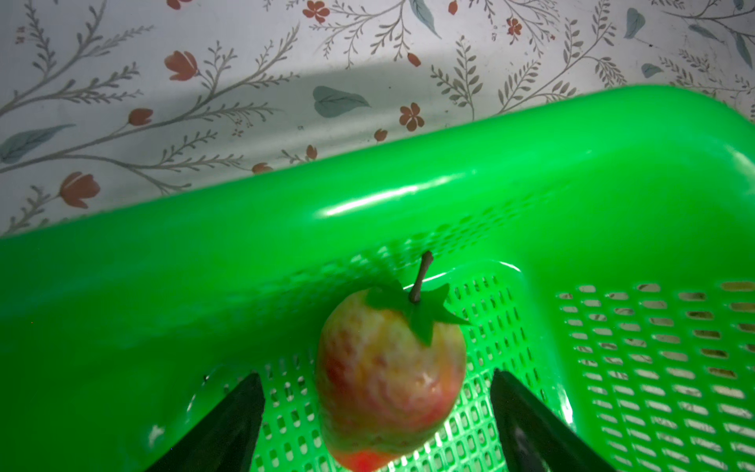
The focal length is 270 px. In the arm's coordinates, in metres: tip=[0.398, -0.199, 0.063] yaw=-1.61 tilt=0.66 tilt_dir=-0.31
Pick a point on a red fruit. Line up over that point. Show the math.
Red fruit: pixel (388, 380)
Where the gripper would land: (375, 389)
Error right in the image: about 0.003 m
Error up in the image: about 0.006 m
Image right, in the arm's axes = (cos(yaw), sin(yaw)) = (cos(-1.61), sin(-1.61)) = (-0.039, -0.999)
Image up, in the arm's axes = (-sin(yaw), cos(yaw)) = (0.999, -0.039)
Move = error right * image right + error up * image up = 0.003 * (-0.039, -0.999) + 0.006 * (0.999, -0.039) = (0.006, -0.003) m
Target = tip + move = (0.398, -0.199) + (0.006, -0.003) = (0.404, -0.202) m
Length of the move = sqrt(0.006^2 + (-0.003)^2) = 0.007 m
Lined up before moving (within 0.02 m)? 0.007 < 0.02, so yes
